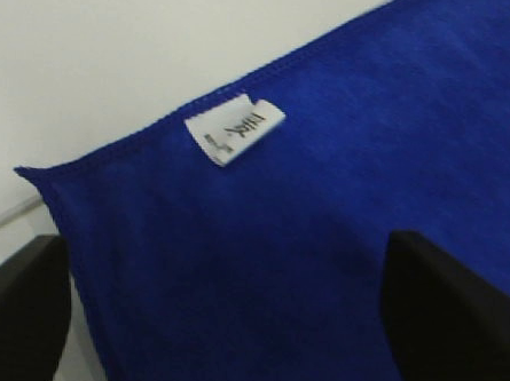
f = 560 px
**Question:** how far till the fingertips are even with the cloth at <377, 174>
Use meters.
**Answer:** Something like 0.08 m.

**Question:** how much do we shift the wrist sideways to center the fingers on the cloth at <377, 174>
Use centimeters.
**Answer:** 5 cm to the right to line up with the cloth at <377, 174>.

